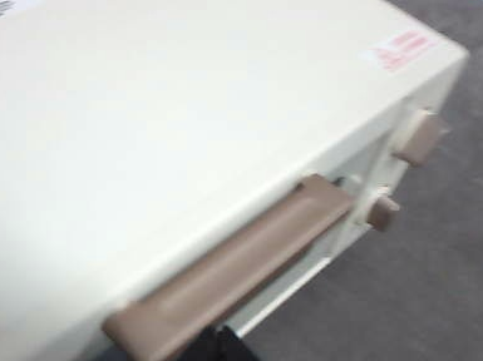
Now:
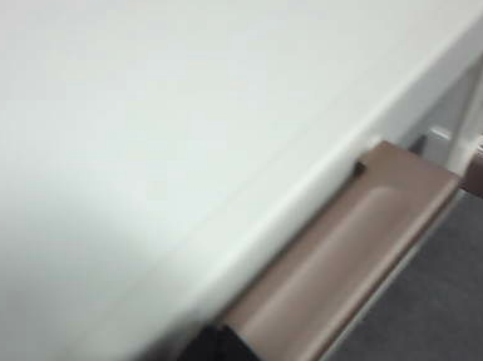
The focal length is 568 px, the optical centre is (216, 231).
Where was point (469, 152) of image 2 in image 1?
[374, 196]
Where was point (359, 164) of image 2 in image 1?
[300, 184]
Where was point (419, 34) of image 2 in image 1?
[347, 113]
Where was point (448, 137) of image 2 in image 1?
[359, 181]
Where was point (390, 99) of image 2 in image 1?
[324, 149]
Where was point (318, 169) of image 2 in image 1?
[276, 180]
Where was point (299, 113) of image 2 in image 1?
[270, 146]
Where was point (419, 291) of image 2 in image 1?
[327, 293]
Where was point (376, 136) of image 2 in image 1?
[313, 168]
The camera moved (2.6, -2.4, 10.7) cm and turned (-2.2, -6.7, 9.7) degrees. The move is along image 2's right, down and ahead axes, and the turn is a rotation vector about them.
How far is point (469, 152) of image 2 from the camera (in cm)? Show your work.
Match in image 1: (374, 196)
Lens distortion: small
Without the rotation = (374, 196) rotated by (2.2, 6.7, -9.7) degrees = (438, 139)
Shift in x = 438 − 469 = -31 px
Pixels from centre = 438 − 216 = 222 px
Depth = (focal length × move right − pixels from centre × move ahead) ÷ shift = (568 × 2.6 − 222 × 10.7) ÷ (-31) = (1476.8 − 2375.4) ÷ (-31) = -898.6 ÷ (-31) = 29.0 cm
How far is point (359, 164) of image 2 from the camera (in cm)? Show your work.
Match in image 1: (300, 184)
Lens distortion: small
Without the rotation = (300, 184) rotated by (2.2, 6.7, -9.7) degrees = (358, 141)
Shift in y = 141 − 164 = -23 px
Pixels from centre = 141 − 231 = -90 px
Depth = (focal length × move down − pixels from centre × move ahead) ÷ shift = (568 × (-2.4) − (-90) × 10.7) ÷ (-23) = (-1363.2 − (-963)) ÷ (-23) = -400.2 ÷ (-23) = 17.4 cm
